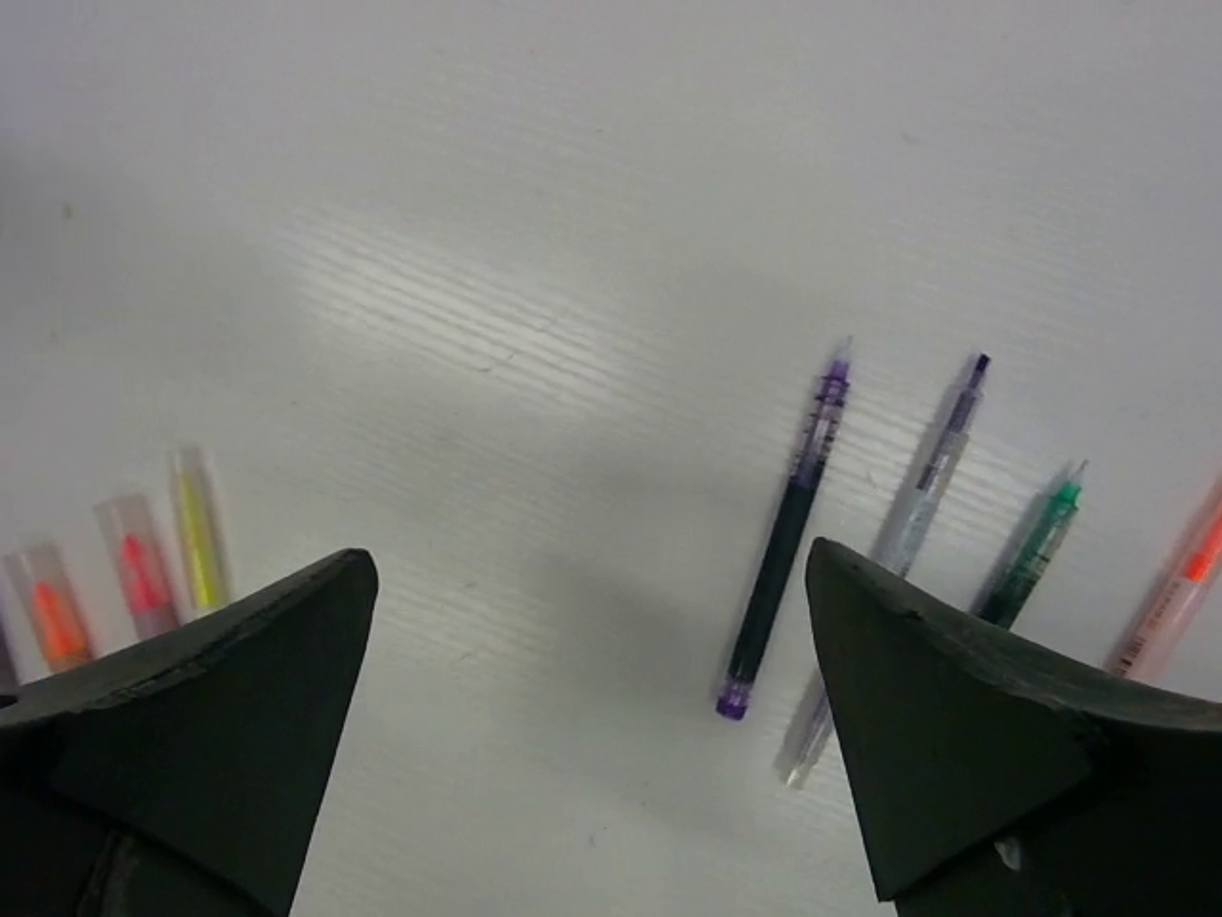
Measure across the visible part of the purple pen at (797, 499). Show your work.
Actual span ~ 12.2 cm
Opposite edges: (727, 717), (850, 339)
Span in pixels = sqrt((850 - 727)**2 + (717 - 339)**2) = 398 px
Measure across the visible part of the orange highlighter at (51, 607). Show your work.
Actual span ~ 1.7 cm
Opposite edges: (28, 616), (75, 598)
Span in pixels = sqrt((75 - 28)**2 + (616 - 598)**2) = 50 px
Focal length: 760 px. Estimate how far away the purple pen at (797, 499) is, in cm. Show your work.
Depth = focal length * actual span / span in pixels = 760 * 12.2 / 398 = 23.3 cm
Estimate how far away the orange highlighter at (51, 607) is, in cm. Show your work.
Depth = focal length * actual span / span in pixels = 760 * 1.7 / 50 = 25.8 cm
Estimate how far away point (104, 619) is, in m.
0.257
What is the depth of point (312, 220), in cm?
24.5
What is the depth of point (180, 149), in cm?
24.8
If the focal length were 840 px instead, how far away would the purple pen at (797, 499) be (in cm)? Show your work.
Depth = focal length * actual span / span in pixels = 840 * 12.2 / 398 = 25.7 cm
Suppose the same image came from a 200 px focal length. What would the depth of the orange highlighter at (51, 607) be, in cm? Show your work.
Depth = focal length * actual span / span in pixels = 200 * 1.7 / 50 = 6.8 cm
